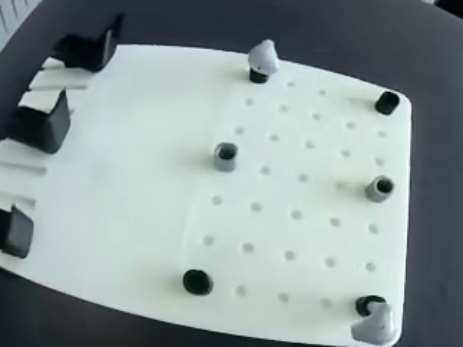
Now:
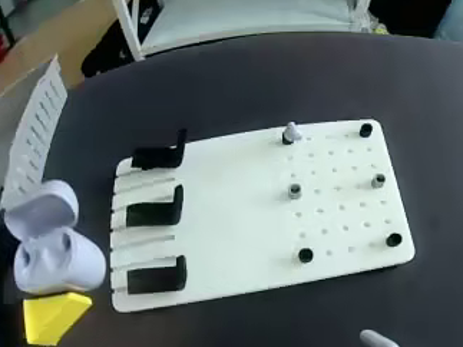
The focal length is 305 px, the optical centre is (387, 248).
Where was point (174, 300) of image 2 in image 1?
[16, 268]
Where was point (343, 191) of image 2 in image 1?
[310, 186]
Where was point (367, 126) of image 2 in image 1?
[391, 98]
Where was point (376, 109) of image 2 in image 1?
[412, 88]
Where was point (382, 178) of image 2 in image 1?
[386, 186]
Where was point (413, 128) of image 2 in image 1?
[455, 131]
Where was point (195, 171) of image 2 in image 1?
[110, 82]
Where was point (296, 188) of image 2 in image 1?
[229, 152]
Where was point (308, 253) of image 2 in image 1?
[204, 280]
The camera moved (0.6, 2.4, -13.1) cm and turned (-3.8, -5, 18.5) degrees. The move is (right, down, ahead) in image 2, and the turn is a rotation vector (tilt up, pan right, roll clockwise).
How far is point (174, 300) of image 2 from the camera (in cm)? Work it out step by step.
Same point in image 1: (16, 268)
Lens distortion: too large to triangulate
Estimated depth ≈ 21.3 cm
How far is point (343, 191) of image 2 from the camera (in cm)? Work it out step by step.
Same point in image 1: (310, 186)
Lens distortion: small
Corrected for the turn = (310, 186) rotated by (3.8, 5, -18.5) degrees = (318, 190)
Disparity in x = 318 − 343 = -25 px
Pixels from centre = 318 − 387 = -69 px
Depth = (focal length × move right − pixels from centre × move ahead) / disparity = (305 × 0.6 − (-69) × (-13.1)) / (-25) = (183 − 903.9) / (-25) = -720.9 / (-25) = 28.8 cm
